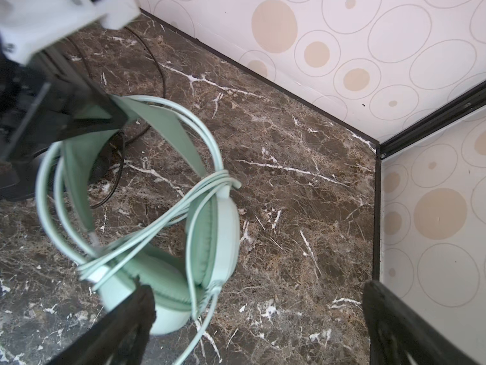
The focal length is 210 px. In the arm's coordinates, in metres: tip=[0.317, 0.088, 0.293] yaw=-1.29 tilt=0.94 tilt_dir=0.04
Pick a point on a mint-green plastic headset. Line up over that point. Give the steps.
Mint-green plastic headset: pixel (187, 283)
Spot straight below the gripper: (216, 286)
Offset right in the image ≈ -0.025 m
Offset up in the image ≈ 0.002 m
Image right, in the arm's axes = (cos(yaw), sin(yaw)) = (cos(-1.29), sin(-1.29)) = (0.277, -0.961)
Image up, in the arm's axes = (-sin(yaw), cos(yaw)) = (0.961, 0.277)
Move = offset right * image right + offset up * image up = -0.025 * (0.277, -0.961) + 0.002 * (0.961, 0.277) = (-0.005, 0.025) m
Goal = tip + move = (0.317, 0.088) + (-0.005, 0.025) = (0.312, 0.113) m
Distance to move = sqrt((-0.005)^2 + 0.025^2) = 0.025 m
Lined up before moving (within 0.02 m)? 0.025 >= 0.02, so no
